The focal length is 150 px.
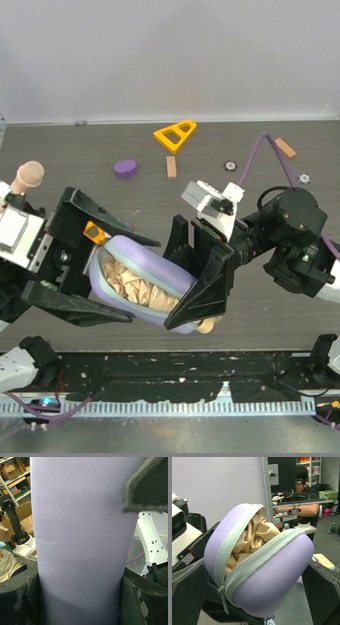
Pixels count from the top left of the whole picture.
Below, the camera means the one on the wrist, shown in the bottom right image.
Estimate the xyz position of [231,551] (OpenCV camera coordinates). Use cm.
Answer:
(-1.5, 0.6, 9.4)

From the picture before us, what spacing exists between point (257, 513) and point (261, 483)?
0.71 m

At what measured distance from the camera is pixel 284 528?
47.12 inches

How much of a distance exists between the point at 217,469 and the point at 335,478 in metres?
4.63

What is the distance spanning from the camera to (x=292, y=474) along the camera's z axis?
0.88m

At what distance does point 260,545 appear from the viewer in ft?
0.34

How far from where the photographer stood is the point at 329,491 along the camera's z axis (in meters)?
4.28

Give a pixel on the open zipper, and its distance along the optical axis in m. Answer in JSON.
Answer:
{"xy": [259, 555], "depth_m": 0.091}

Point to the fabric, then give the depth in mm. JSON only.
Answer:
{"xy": [252, 536], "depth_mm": 105}

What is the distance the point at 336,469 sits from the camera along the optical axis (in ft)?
13.81

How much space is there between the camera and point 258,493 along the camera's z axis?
783 millimetres

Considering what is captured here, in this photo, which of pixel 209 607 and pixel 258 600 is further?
pixel 209 607

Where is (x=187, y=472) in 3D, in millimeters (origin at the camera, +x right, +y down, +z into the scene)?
(-295, -298, 661)

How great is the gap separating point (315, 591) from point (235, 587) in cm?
6.1

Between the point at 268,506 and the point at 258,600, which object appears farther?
the point at 268,506

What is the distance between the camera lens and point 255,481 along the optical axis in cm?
76.0

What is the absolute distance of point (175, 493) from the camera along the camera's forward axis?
67.4 cm

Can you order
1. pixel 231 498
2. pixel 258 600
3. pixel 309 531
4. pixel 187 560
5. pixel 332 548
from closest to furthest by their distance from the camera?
pixel 258 600, pixel 187 560, pixel 231 498, pixel 309 531, pixel 332 548

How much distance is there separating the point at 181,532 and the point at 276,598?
16.4 cm
